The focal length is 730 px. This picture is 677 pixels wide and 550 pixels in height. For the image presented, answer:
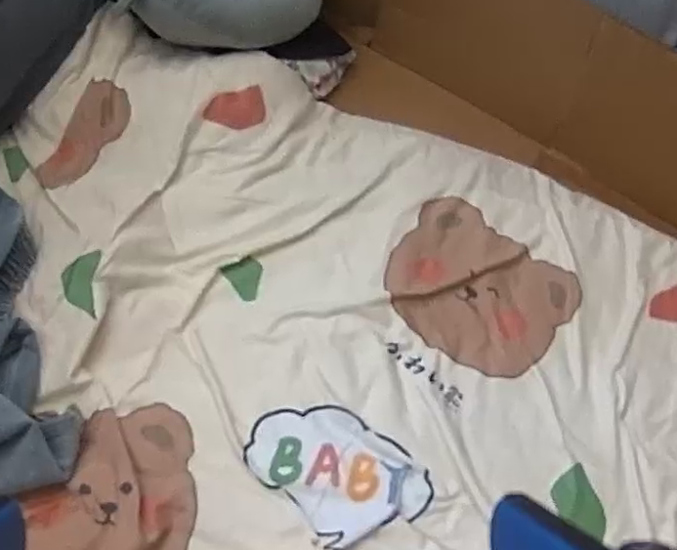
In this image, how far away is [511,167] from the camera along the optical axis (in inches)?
34.84

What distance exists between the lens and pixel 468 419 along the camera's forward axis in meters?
0.679

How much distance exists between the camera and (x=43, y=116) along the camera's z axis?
0.795 metres

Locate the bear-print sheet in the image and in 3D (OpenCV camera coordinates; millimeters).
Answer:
(361, 191), at (27, -95, 819)

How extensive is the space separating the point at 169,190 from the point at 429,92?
0.419 metres

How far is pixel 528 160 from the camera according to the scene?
0.932m

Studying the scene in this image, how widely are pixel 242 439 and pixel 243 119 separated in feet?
1.239

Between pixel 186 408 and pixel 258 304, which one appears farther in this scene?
pixel 258 304

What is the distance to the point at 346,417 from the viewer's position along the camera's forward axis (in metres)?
0.664

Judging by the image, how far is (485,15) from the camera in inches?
34.87

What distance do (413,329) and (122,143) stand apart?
389 millimetres

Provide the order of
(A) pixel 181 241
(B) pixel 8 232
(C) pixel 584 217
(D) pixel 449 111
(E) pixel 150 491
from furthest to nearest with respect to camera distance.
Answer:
(D) pixel 449 111
(C) pixel 584 217
(A) pixel 181 241
(B) pixel 8 232
(E) pixel 150 491

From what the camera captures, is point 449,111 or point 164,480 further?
point 449,111

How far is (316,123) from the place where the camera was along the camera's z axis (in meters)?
0.869

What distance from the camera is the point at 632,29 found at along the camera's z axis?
775 mm

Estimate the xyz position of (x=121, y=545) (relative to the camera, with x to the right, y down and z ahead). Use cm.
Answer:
(-18.0, 22.7, 55.1)

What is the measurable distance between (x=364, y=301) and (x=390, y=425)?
13.9 cm

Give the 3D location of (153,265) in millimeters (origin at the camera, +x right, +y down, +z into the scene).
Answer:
(-189, -11, 720)
